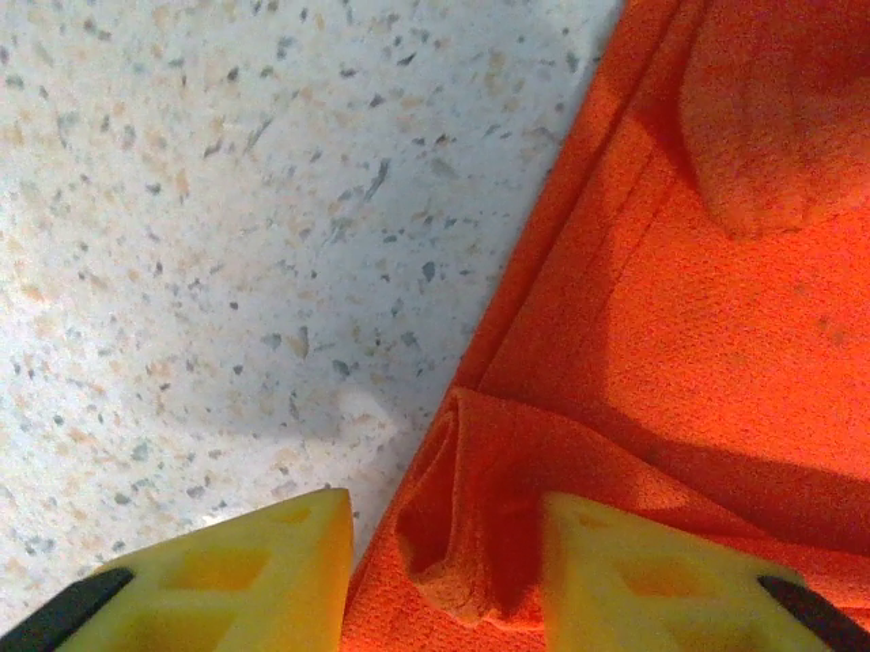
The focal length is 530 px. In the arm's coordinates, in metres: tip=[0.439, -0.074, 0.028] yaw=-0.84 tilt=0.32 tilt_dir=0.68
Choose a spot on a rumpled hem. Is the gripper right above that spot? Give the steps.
Rumpled hem: at (500, 462)
Where the gripper would land: (442, 519)
Error right in the image ≈ 0.010 m
Error up in the image ≈ 0.010 m
Image right, in the arm's axes = (cos(yaw), sin(yaw)) = (cos(-0.84), sin(-0.84)) = (0.667, -0.745)
Image up, in the arm's axes = (-sin(yaw), cos(yaw)) = (0.745, 0.667)
Move = error right × image right + error up × image up = 0.010 × (0.667, -0.745) + 0.010 × (0.745, 0.667) = (0.014, -0.001) m
Target = tip + move = (0.439, -0.074) + (0.014, -0.001) = (0.453, -0.075) m
Distance to move = √(0.014² + (-0.001)²) = 0.014 m
Lined up (within 0.02 m)? 0.014 < 0.02, so yes
